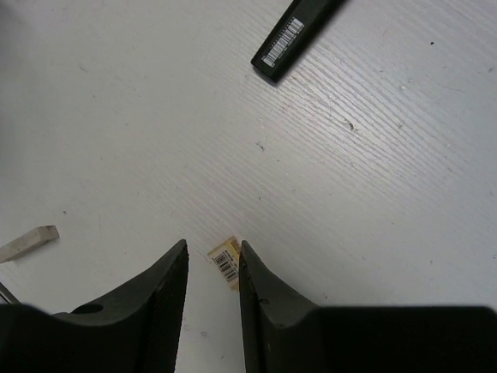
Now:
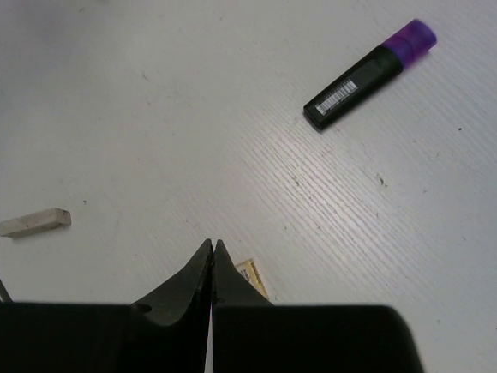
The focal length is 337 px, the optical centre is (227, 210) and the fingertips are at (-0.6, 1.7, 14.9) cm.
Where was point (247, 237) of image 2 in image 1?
[224, 214]
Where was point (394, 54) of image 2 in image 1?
out of view
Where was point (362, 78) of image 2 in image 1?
[306, 12]
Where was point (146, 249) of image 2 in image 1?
[132, 245]
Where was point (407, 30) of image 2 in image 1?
out of view
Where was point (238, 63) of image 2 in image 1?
[172, 26]
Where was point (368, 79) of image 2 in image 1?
[315, 11]
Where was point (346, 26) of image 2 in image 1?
out of view
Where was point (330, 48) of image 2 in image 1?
out of view
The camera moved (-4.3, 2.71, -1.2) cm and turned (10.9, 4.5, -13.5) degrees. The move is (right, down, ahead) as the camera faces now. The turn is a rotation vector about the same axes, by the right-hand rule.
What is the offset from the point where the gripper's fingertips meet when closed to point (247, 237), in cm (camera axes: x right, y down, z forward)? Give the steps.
Same point in image 1: (224, 214)
Lens distortion: small
With the camera's turn undone = (224, 214) rotated by (-10.9, -4.5, 13.5) degrees = (189, 275)
Shift in x = 189 − 247 = -58 px
Pixels from centre = 189 − 227 = -38 px
Depth = (focal length × move right − pixels from centre × move ahead) / shift = (337 × (-4.3) − (-38) × (-1.2)) / (-58) = (-1449.1 − 45.6) / (-58) = -1494.7 / (-58) = 25.8 cm
Right of the camera = (x − centre x) × depth / focal length = (247 − 227) × 25.8 / 337 = 1.5 cm
Down from the camera = (y − centre y) × depth / focal length = (237 − 210) × 25.8 / 337 = 2.1 cm
Offset = (right, down, depth) − fingertips = (1.5, 2.1, 25.8) − (-0.6, 1.7, 14.9) = (2.1, 0.4, 10.9) cm
Is that point where the fingertips would close? no
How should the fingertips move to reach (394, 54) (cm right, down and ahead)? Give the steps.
Same point in image 1: out of view, so can't triangulate
Depth by eye ≈ 24.5 cm
Right of the camera ≈ 12.3 cm
Down from the camera ≈ -11.5 cm
Offset = (right, down, depth) − fingertips = (12.3, -11.5, 24.5) − (-0.6, 1.7, 14.9) = (12.9, -13.2, 9.6) cm
Is that point where the fingertips would close? no
